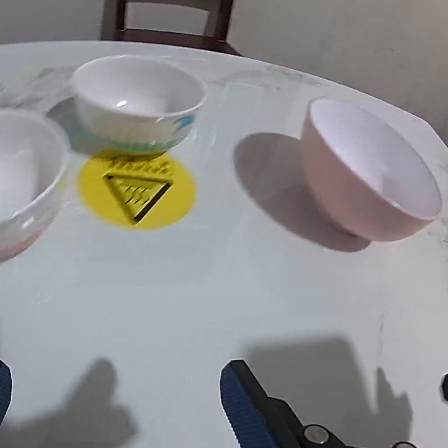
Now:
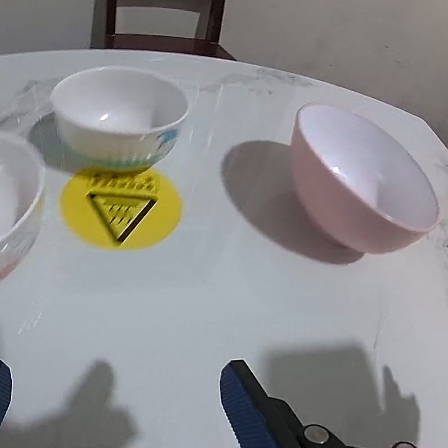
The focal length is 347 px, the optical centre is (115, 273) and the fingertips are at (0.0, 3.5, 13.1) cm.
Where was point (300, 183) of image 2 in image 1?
[310, 173]
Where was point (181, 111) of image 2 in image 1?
[197, 98]
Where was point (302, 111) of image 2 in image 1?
[313, 103]
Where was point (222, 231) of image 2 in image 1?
[233, 215]
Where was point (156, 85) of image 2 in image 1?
[172, 74]
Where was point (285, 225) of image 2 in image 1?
[294, 214]
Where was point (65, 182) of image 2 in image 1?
[82, 163]
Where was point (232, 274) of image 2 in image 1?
[244, 257]
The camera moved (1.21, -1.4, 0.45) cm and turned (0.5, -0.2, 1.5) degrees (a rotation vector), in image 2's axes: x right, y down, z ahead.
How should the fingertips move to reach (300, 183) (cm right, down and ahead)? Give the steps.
In image 1: (310, 173)
Lens distortion: too large to triangulate
Depth by eye ≈ 23.2 cm
Right of the camera ≈ 14.2 cm
Down from the camera ≈ -6.9 cm
From the fingertips = (right, down, depth) − fingertips = (14.2, -6.9, 23.2) − (0.0, 3.5, 13.1) = (14.2, -10.4, 10.1) cm
Between the fingers? no
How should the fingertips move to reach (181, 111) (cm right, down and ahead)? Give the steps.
In image 1: (197, 98)
Lens distortion: too large to triangulate
Depth by eye ≈ 26.1 cm
Right of the camera ≈ 5.4 cm
Down from the camera ≈ -13.5 cm
From the fingertips = (right, down, depth) − fingertips = (5.4, -13.5, 26.1) − (0.0, 3.5, 13.1) = (5.4, -17.0, 13.0) cm
Between the fingers? no
